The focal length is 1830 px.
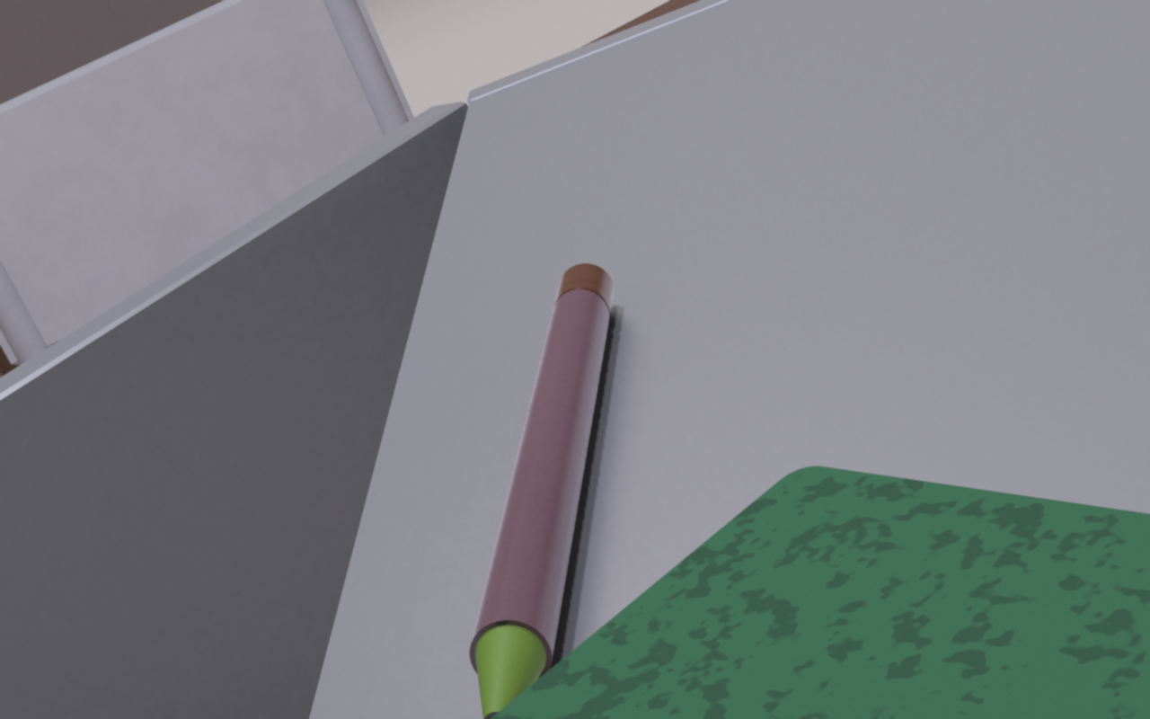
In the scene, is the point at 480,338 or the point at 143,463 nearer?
the point at 480,338

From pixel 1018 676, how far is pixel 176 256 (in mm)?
1551

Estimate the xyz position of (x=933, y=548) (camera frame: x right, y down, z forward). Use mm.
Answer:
(28, 15, 146)

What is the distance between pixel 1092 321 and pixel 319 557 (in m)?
0.270

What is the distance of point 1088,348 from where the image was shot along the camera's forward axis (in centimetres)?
22.2

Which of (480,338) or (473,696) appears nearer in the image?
(473,696)

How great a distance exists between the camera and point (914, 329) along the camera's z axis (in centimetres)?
24.6

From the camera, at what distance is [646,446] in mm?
246

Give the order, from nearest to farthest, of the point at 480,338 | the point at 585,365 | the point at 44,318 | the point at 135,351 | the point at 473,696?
the point at 473,696 < the point at 585,365 < the point at 480,338 < the point at 135,351 < the point at 44,318

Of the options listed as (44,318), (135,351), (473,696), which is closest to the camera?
(473,696)

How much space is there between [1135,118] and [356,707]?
156mm

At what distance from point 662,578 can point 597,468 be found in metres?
0.087

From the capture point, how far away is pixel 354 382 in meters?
0.466

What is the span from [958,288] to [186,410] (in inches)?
9.14

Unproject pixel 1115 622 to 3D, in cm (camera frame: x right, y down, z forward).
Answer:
(3.8, 1.8, 12.8)

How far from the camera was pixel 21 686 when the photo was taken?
0.404 m

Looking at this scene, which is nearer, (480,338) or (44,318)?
(480,338)

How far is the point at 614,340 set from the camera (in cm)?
28.6

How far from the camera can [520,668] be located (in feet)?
0.632

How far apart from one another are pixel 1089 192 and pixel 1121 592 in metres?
0.146

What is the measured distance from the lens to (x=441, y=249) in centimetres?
37.0

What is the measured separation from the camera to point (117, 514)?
0.420m

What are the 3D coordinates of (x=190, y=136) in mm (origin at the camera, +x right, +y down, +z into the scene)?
(-338, -196, 1609)
